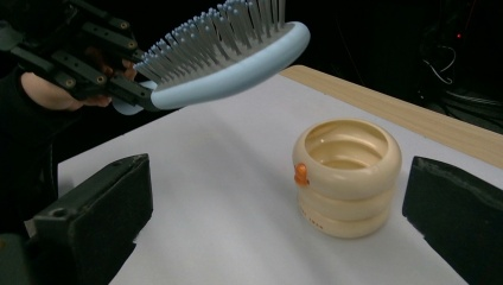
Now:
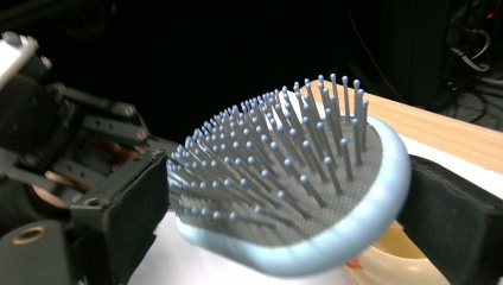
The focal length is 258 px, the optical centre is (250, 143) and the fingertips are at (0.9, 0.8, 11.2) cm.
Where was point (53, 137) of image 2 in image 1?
[57, 29]
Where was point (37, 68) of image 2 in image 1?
out of view
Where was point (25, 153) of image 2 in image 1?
[29, 38]
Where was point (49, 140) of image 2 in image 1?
[53, 31]
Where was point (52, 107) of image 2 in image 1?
[59, 4]
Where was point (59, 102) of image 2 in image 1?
[65, 4]
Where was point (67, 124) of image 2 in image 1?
[69, 22]
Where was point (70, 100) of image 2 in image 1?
[74, 5]
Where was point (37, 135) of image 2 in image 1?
[43, 20]
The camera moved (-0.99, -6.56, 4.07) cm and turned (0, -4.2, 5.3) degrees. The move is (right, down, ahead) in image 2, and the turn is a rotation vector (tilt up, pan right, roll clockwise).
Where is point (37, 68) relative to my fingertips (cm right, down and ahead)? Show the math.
Same point in image 1: out of view, so can't triangulate
Estimated depth ≈ 15.9 cm
Right of the camera ≈ -13.3 cm
Down from the camera ≈ -4.7 cm
From the fingertips = (right, down, depth) − fingertips = (-13.3, -4.7, 15.9) − (0.9, 0.8, 11.2) = (-14.2, -5.5, 4.7) cm
If I closed now, would that point be between the fingertips? no
